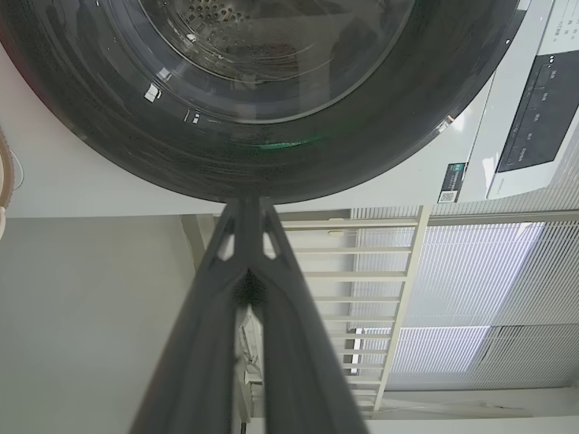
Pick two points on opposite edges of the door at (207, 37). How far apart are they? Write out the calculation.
True size ~ 49.3 cm
Edges: (0, 37), (506, 37)
Apparent size = 506 - 0 = 506 px
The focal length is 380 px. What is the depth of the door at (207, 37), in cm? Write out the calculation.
Distance from the camera = focal length * true size / apparent size = 380 * 49.3 / 506 = 37.0 cm
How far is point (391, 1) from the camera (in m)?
0.390
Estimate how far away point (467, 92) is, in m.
0.387
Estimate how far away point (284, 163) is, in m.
0.464
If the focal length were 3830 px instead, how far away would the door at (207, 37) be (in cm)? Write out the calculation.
Distance from the camera = focal length * true size / apparent size = 3830 * 49.3 / 506 = 373.2 cm
